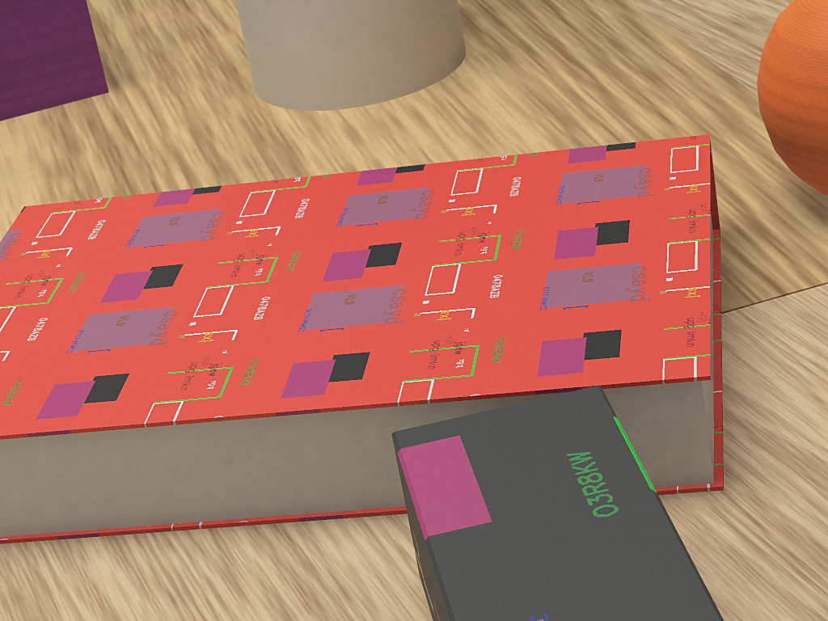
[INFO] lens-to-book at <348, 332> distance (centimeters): 49.5
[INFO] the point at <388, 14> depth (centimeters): 69.8
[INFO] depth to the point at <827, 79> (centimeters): 54.1
